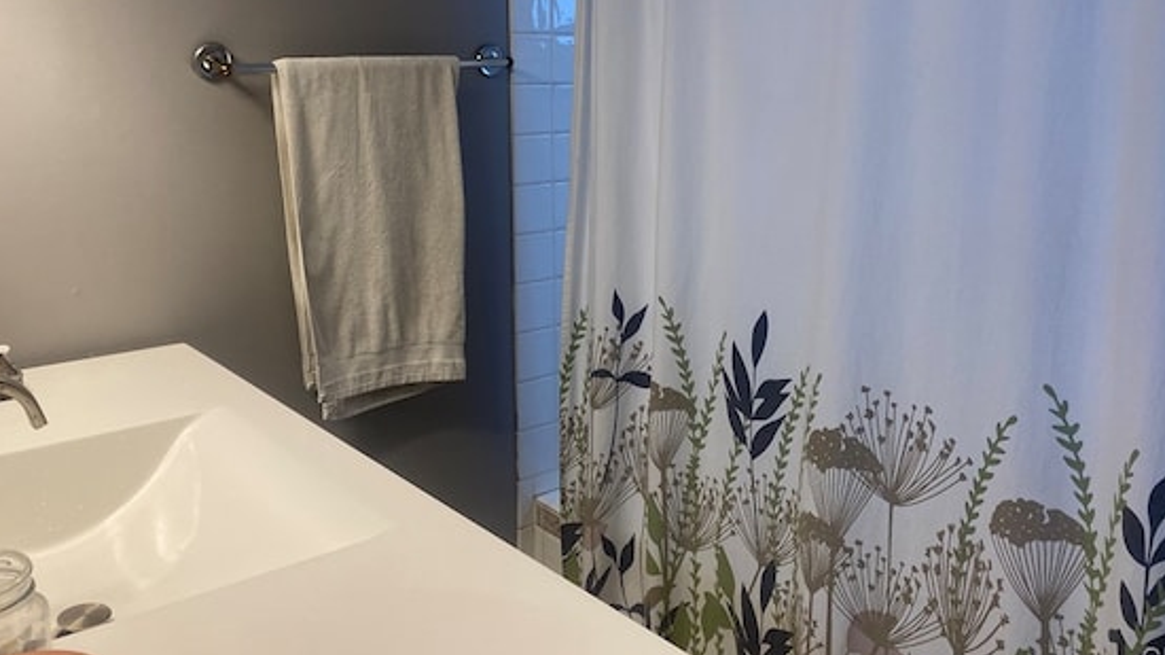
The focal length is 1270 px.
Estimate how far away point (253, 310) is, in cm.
242.4
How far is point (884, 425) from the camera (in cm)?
215.2
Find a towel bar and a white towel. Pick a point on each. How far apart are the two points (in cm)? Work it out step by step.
Towel bar: at (229, 64), depth ≈ 232.2 cm
White towel: at (371, 223), depth ≈ 246.7 cm
Difference across the image ≈ 37.9 cm
Depth difference = 246.7 - 232.2 = 14.5 cm
Distance = √(difference across the image² + depth difference²) = √(37.9² + 14.5²) = 40.6 cm
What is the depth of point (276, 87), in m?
2.352
